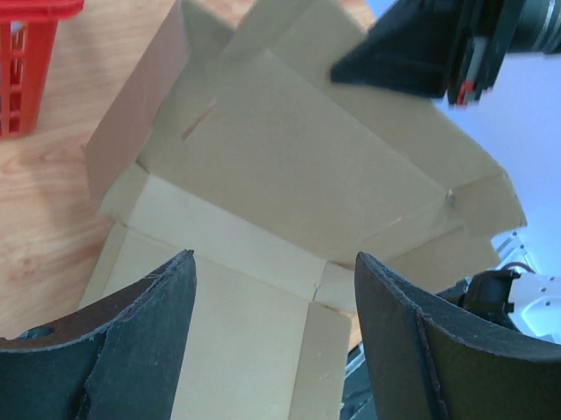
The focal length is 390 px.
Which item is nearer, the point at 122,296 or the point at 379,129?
the point at 122,296

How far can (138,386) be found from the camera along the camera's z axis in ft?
0.29

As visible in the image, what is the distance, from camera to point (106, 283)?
365mm

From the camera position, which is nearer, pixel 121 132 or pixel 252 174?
pixel 121 132

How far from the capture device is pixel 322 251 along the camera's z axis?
1.642 ft

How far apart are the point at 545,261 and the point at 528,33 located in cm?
69.1

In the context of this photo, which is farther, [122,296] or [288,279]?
[288,279]

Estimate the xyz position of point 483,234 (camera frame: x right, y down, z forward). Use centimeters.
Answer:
(21.1, 2.6, 40.0)

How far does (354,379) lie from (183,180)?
0.34 meters

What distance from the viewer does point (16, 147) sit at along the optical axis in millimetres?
392

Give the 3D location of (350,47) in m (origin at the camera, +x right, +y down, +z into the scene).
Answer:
(0.048, -0.112, 0.267)

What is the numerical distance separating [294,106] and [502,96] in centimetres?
55.4

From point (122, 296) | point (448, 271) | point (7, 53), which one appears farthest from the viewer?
point (448, 271)

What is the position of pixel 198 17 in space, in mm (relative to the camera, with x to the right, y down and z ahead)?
(-52, -122, 245)

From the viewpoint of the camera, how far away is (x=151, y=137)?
1.147 ft

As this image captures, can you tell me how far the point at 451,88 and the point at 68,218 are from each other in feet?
1.22

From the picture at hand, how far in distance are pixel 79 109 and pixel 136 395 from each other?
1.404 feet

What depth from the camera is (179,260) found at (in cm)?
12.7

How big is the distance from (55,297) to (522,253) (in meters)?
0.81

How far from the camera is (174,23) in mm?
242

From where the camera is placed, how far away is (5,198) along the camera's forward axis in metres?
0.38

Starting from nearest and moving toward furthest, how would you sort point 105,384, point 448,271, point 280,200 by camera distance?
point 105,384, point 280,200, point 448,271

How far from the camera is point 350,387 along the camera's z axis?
498 millimetres
